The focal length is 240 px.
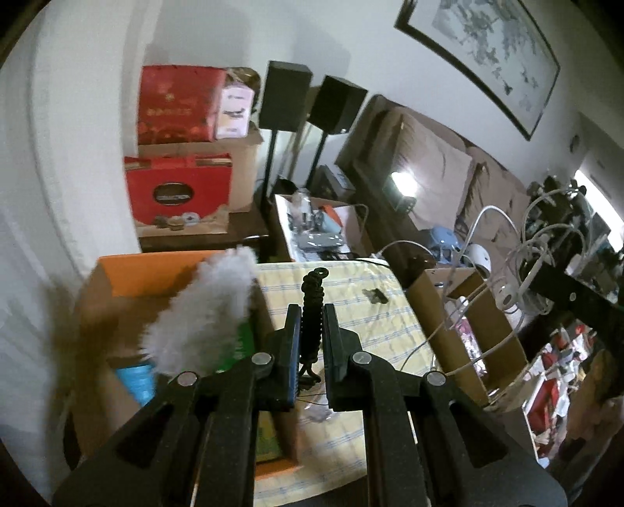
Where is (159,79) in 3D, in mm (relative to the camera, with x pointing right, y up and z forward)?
(-359, 410, 381)

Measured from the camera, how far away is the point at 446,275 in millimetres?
550

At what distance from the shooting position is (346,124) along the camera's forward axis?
85.9cm

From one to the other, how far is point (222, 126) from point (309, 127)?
20.75 inches

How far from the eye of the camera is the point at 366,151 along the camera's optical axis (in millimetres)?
1083

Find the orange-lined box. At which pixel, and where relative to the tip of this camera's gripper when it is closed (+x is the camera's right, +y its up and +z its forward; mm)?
(155, 268), offset (-224, 7, 168)

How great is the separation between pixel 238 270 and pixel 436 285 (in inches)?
19.96

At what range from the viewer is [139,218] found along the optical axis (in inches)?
21.46

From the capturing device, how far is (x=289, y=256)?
68.4 cm

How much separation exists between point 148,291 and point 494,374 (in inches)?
32.32

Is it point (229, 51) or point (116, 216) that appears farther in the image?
point (229, 51)

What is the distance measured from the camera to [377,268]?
0.54m

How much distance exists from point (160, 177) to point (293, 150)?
728mm

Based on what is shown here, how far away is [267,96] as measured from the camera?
24.09 inches

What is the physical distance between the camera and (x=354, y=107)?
0.81 metres

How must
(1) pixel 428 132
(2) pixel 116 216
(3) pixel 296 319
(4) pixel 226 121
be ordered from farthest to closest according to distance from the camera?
(1) pixel 428 132 > (4) pixel 226 121 > (2) pixel 116 216 > (3) pixel 296 319

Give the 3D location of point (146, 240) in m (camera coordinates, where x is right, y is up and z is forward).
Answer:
(-0.490, 0.028, 0.605)

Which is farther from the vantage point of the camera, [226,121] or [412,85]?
[412,85]

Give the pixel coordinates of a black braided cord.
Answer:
[312,307]

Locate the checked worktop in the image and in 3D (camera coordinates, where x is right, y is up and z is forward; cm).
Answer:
(374, 323), at (12.4, -14.0, 42.9)
